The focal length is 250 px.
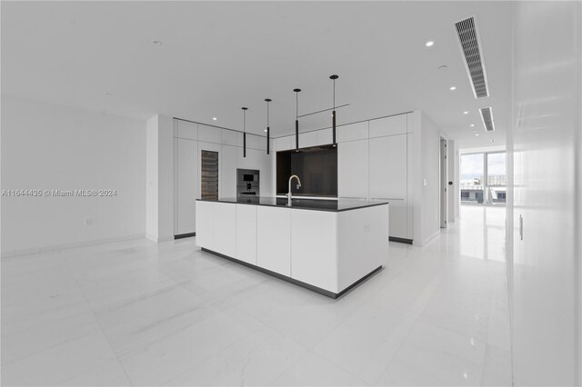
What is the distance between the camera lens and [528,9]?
38.9 inches

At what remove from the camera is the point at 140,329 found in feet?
7.22

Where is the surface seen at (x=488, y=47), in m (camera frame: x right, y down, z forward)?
(2.25, -1.66, 2.88)

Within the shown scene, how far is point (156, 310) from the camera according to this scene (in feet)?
8.30

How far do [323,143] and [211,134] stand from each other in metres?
2.99

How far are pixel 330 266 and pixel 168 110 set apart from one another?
4.71m

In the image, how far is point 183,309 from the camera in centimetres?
255

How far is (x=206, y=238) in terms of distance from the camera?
4.56 meters

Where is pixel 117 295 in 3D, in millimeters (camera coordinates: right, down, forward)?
(-1978, 1168, 2881)

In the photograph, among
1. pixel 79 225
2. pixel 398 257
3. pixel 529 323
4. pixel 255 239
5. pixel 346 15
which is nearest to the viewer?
pixel 529 323

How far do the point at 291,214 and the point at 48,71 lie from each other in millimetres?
3923

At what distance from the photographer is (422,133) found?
17.2ft

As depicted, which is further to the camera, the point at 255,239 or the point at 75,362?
the point at 255,239

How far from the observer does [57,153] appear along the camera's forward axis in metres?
4.97

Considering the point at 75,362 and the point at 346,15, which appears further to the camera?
the point at 346,15

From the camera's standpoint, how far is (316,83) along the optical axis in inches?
152

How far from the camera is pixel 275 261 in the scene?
10.9 ft

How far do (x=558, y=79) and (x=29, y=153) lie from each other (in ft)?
22.3

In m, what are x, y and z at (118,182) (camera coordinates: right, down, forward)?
(-3.94, -0.26, 5.77)

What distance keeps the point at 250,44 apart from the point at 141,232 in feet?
17.3

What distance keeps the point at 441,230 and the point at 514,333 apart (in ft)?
19.6

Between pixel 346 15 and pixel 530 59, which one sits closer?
pixel 530 59

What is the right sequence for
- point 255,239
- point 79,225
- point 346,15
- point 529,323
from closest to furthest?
point 529,323, point 346,15, point 255,239, point 79,225
